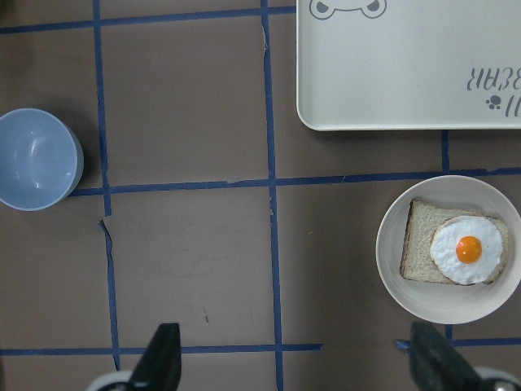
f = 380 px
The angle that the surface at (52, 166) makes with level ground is 1°.
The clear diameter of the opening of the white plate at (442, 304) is 0.194 meters.
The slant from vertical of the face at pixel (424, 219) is 83°.
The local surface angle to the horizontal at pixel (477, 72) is 0°.
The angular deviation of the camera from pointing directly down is 4°.
